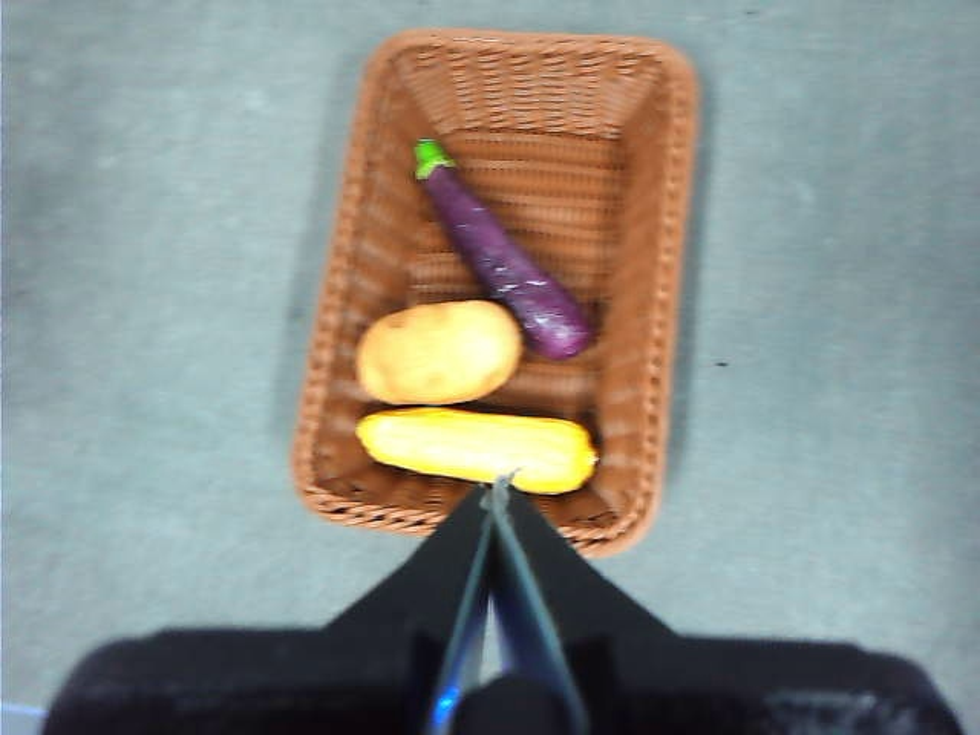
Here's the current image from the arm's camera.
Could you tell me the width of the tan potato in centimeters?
5.6 centimeters

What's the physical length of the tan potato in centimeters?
9.3 centimeters

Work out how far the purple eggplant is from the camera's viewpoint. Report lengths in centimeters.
39.4 centimeters

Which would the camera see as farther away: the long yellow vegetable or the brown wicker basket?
the brown wicker basket

